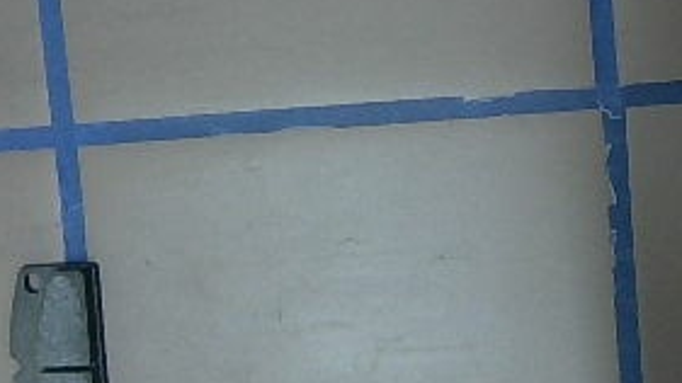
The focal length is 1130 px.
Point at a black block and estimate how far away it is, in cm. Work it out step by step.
Location: (59, 359)
Endpoints: (16, 367), (106, 360)
Size in the image = √((106 − 16)² + (367 − 360)²) = 90 px
Real size ≈ 4.0 cm
Depth = focal length × real size ÷ size in the image = 1130 × 4.0 ÷ 90 = 50.2 cm
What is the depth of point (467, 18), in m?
0.484
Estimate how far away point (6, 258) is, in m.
0.499
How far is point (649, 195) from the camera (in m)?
0.486
